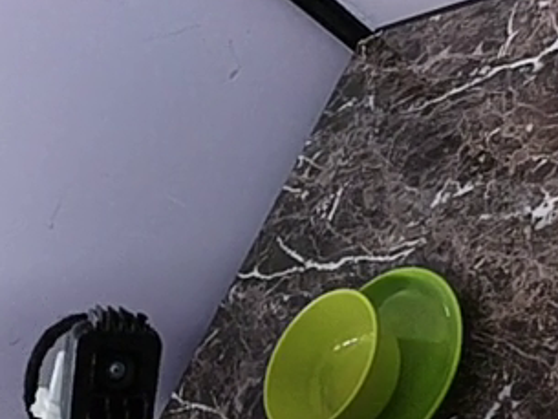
From where this photo was taken, how far away is the green plate located at (430, 355)?
A. 41.6 centimeters B. 26.1 centimeters
Answer:
A
quick q: the spot at (418, 11) under 200 centimeters from the cam?
A. Yes B. No
Answer:
A
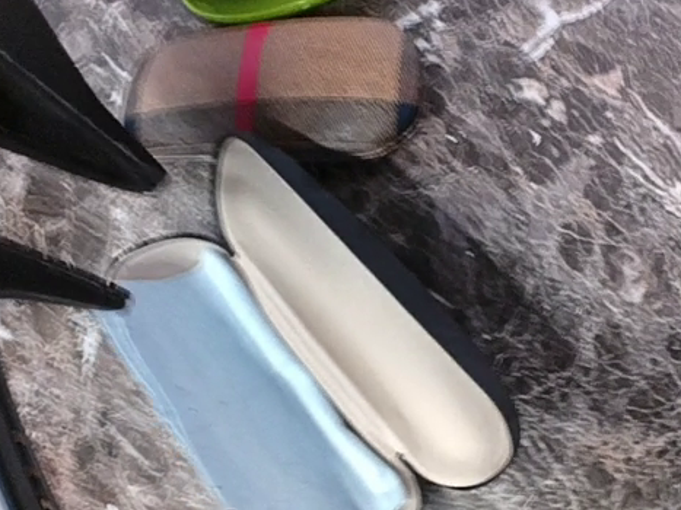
From where this photo was taken, how far away is the closed brown striped case located at (271, 86)?
A. 28.6 centimeters B. 19.7 centimeters
Answer:
B
quick q: the spot at (165, 32) under 70 centimeters from the cam?
A. Yes B. No
Answer:
A
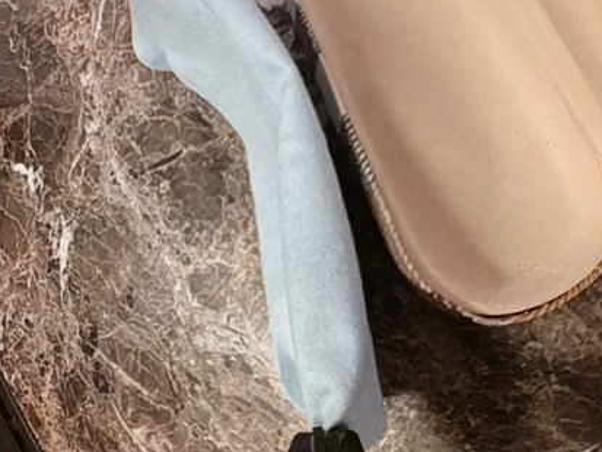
From where this photo was taken, how far away is the spot at (182, 174)?
A. 17.2 centimeters B. 54.6 centimeters C. 30.6 centimeters D. 9.6 centimeters
Answer:
A
quick q: the light blue cloth located at (293, 241) under 15 centimeters from the cam?
A. No B. Yes
Answer:
B
